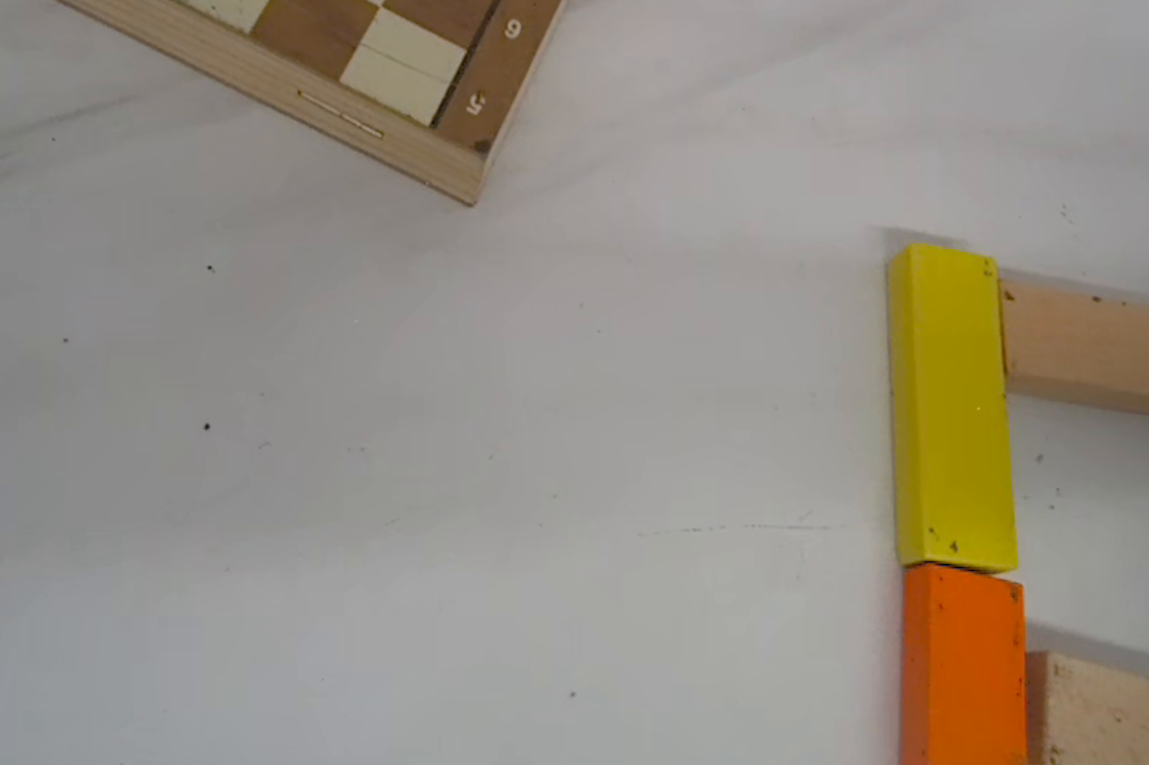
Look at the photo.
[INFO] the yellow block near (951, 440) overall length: 8.8 cm.
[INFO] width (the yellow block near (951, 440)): 3.3 cm.
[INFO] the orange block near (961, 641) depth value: 25.9 cm.
